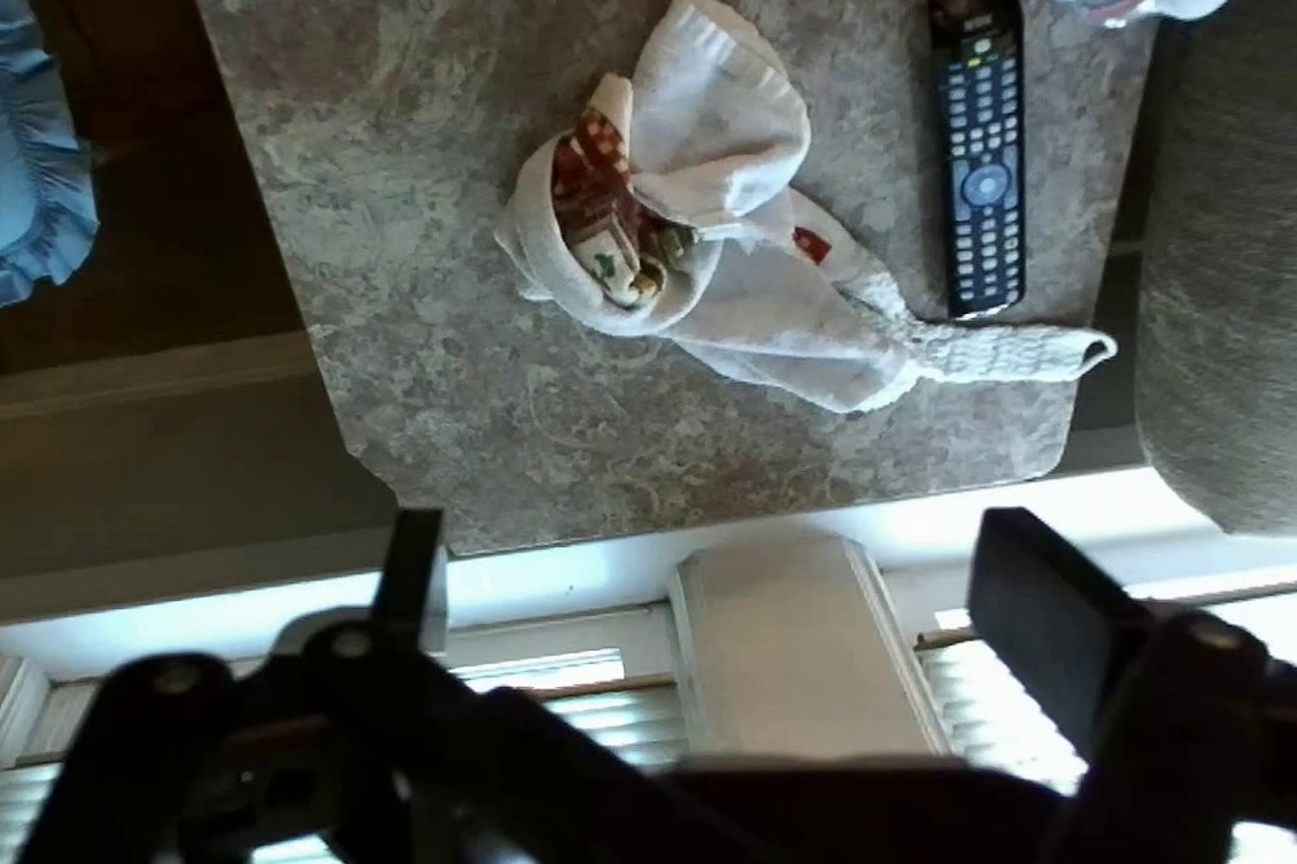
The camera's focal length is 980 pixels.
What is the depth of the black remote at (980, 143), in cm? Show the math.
True size ≈ 4.6 cm
Opposite edges: (943, 146), (1022, 141)
Apparent size = √((1022 − 943)² + (146 − 141)²) = 79 px
Distance from the camera = focal length × true size ÷ apparent size = 980 × 4.6 ÷ 79 = 57.1 cm
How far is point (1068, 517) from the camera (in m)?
0.825
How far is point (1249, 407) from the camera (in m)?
0.580
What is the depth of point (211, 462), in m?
1.116
